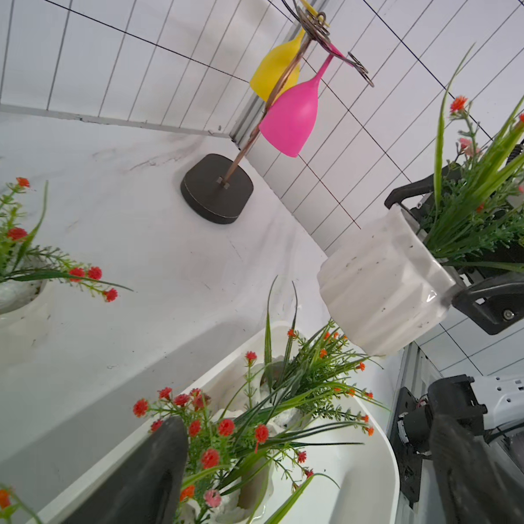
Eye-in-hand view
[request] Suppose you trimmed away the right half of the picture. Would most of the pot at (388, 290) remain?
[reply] no
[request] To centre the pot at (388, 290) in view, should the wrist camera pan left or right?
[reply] right
